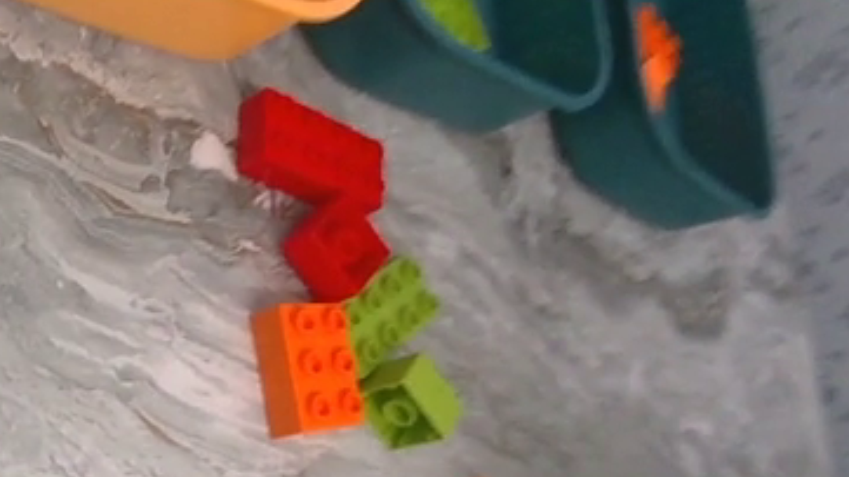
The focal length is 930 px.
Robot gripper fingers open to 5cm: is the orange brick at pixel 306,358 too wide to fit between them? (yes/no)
no
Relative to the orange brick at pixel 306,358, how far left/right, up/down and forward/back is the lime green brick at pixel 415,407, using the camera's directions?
4.2cm right; 1.9cm down; 2.6cm forward
